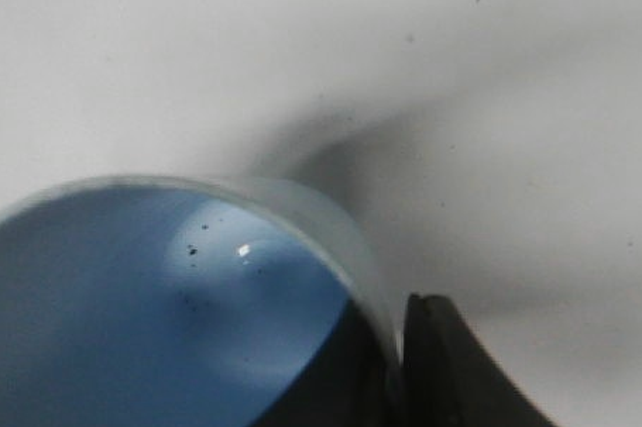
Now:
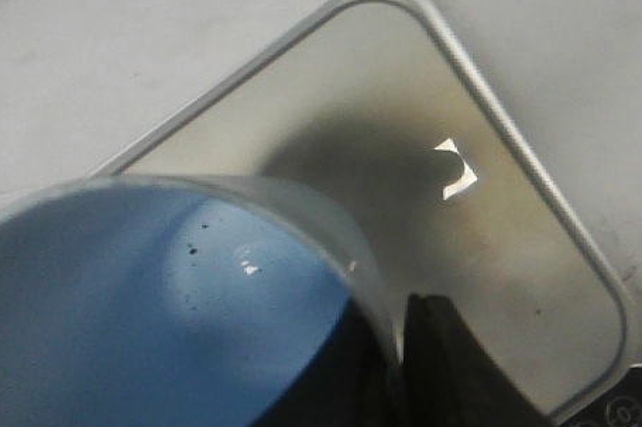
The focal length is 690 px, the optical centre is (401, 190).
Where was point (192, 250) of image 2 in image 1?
moved
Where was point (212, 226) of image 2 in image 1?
moved
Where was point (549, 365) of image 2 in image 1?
out of view
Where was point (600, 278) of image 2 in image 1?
out of view
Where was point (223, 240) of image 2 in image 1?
moved
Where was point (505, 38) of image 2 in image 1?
out of view
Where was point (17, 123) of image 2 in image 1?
out of view
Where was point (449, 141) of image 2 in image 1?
out of view
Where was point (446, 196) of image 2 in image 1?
out of view
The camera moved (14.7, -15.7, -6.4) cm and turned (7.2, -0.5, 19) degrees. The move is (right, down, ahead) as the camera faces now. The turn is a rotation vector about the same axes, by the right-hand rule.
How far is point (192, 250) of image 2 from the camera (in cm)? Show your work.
Match in image 1: it moved, so can't triangulate
Depth ≈ 19.0 cm
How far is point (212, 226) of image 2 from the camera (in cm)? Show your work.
Match in image 1: it moved, so can't triangulate
Depth ≈ 19.1 cm
